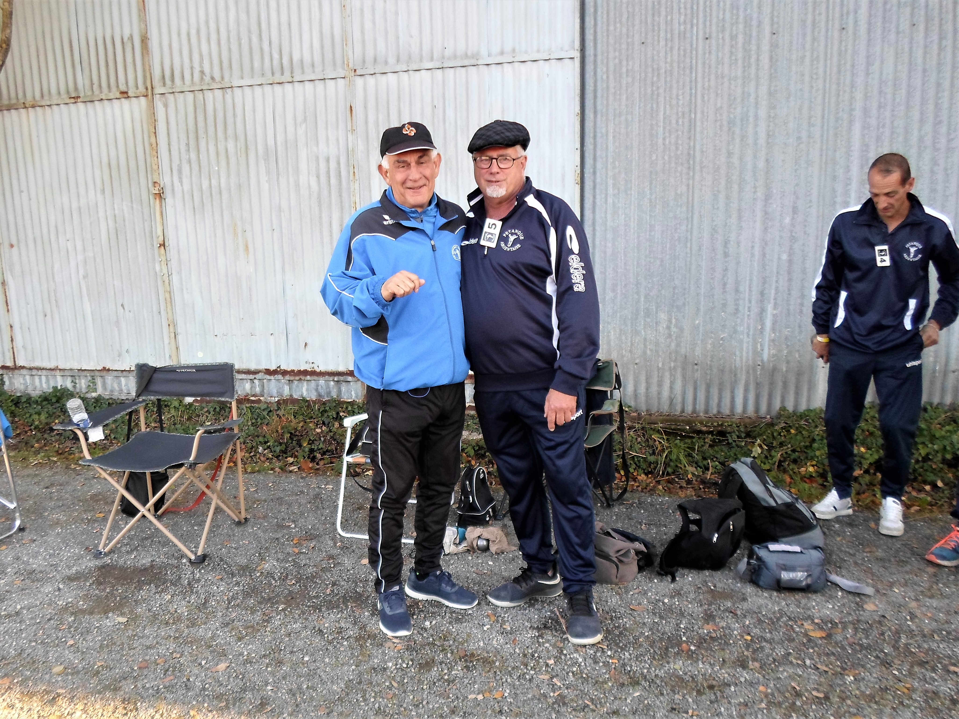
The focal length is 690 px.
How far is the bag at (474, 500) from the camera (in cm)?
344.6
